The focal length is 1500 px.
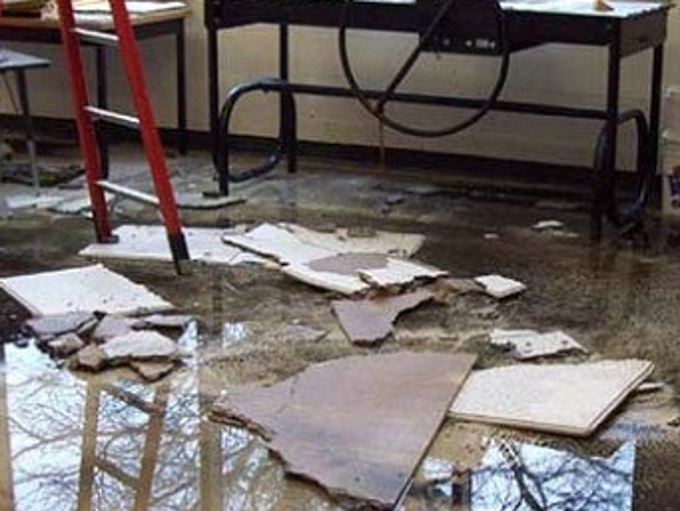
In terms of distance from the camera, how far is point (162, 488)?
3560 mm

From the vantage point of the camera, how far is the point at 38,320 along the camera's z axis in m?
4.75

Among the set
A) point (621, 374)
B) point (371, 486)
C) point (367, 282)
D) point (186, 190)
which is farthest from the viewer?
point (186, 190)

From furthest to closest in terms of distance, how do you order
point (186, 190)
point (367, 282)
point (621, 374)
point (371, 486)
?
point (186, 190), point (367, 282), point (621, 374), point (371, 486)

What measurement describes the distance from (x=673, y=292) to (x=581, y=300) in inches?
13.9

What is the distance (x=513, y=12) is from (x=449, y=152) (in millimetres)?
1307

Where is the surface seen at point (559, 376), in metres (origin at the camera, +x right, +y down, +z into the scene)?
(0.62, 0.34, 4.22)

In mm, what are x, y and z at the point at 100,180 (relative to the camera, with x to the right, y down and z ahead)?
(-890, -278, 5624)

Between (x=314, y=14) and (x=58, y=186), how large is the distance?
1396 mm

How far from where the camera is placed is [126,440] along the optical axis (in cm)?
385

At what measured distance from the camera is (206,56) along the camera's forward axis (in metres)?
7.51

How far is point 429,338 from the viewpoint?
15.1 ft

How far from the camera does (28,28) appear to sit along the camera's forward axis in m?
7.21

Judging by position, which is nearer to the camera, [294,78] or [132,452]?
[132,452]

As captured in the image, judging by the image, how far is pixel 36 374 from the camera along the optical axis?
14.2 feet

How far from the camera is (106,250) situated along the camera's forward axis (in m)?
5.56

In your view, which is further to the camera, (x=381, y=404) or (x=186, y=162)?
(x=186, y=162)

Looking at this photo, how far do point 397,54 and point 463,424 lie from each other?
3340 millimetres

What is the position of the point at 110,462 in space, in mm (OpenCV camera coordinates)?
(-565, 509, 3710)

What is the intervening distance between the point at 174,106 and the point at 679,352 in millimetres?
3788

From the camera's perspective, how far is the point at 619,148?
21.8 feet

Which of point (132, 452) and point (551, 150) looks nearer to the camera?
point (132, 452)

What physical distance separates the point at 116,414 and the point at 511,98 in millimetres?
3285
